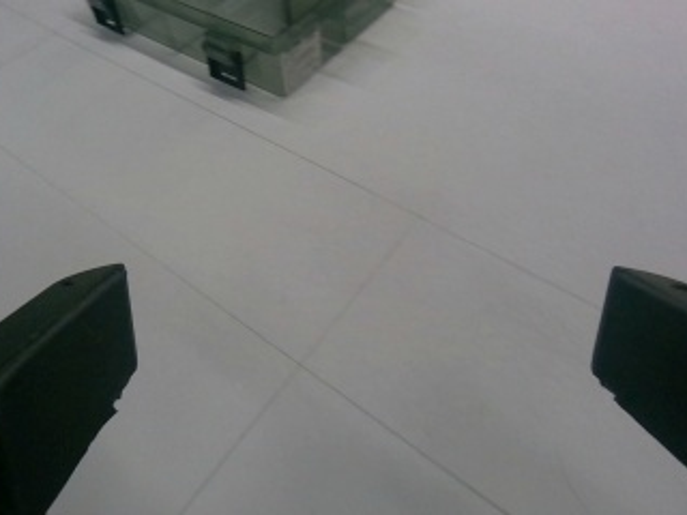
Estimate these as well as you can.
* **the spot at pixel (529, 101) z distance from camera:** 274mm
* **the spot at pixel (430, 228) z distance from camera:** 228mm
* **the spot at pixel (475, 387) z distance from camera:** 186mm
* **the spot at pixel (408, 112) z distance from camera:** 272mm
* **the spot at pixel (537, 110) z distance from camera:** 270mm
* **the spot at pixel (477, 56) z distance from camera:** 298mm
